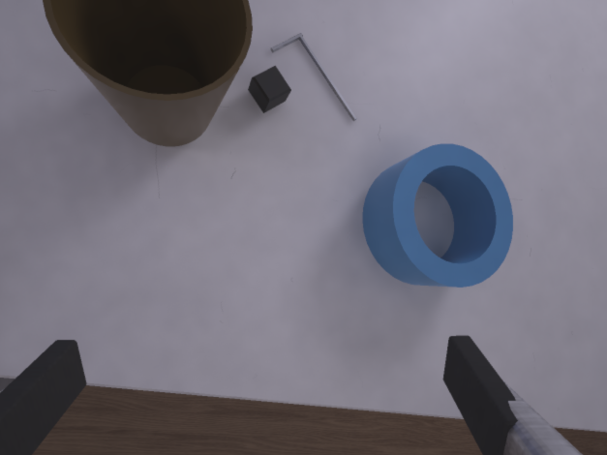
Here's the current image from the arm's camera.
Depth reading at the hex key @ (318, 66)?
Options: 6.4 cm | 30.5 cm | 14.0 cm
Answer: 30.5 cm
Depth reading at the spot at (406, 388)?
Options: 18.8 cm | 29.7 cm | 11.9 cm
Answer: 29.7 cm
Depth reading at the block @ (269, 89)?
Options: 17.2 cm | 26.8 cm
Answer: 26.8 cm
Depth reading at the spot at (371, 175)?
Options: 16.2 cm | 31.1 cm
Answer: 31.1 cm
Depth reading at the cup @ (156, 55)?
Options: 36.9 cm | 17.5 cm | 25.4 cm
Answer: 25.4 cm
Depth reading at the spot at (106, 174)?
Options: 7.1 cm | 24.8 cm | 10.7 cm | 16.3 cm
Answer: 24.8 cm
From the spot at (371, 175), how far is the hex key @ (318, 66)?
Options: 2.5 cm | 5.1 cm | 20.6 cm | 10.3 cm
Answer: 10.3 cm
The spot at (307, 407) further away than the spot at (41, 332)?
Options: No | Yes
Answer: Yes
